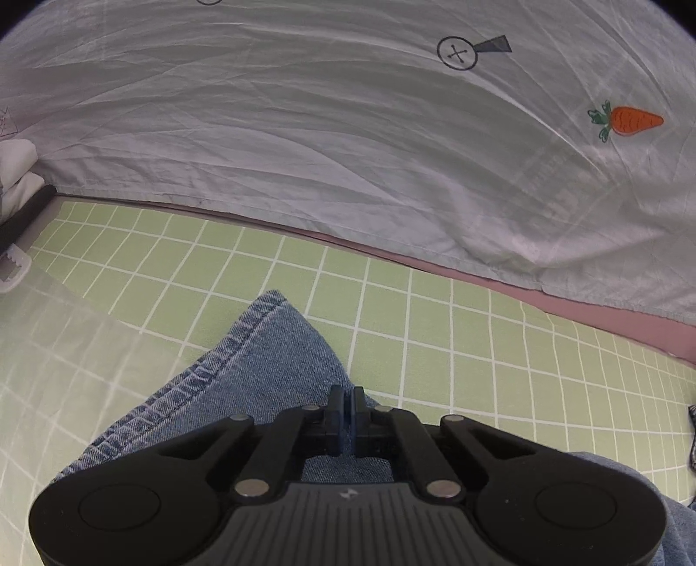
Input: Measure how far the wrinkled white sheet at pixel 305,131 and the green mat at pixel 435,314 are from each other. A rough figure will do. Answer in a sentence.
Output: As the crow flies, the wrinkled white sheet at pixel 305,131 to the green mat at pixel 435,314 is 19 cm.
Input: Give me the depth of the green mat at pixel 435,314. A rough figure will do. Answer in a sentence.
Output: The camera's distance to the green mat at pixel 435,314 comes out to 26 cm.
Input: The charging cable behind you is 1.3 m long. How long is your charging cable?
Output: 1.3 m
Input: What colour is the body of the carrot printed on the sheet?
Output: The carrot's body is orange.
Input: distance camera the wrinkled white sheet at pixel 305,131
A rough figure will do. Answer in a sentence.
Output: The camera is separated from the wrinkled white sheet at pixel 305,131 by 24 cm.
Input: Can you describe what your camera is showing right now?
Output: My black gripper is over a piece of blue denim on a green surface with a white grid, with a wrinkled pale sheet printed with a carrot and a frying pan-like shape behind it.
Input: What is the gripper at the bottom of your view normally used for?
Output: It is used for grasping and holding objects.
Input: So how far away from us is the point at 389,258 in this picture? A rough figure will do. Answer in a sentence.
Output: From the viewpoint of this photo, the point at 389,258 is 28 cm away.
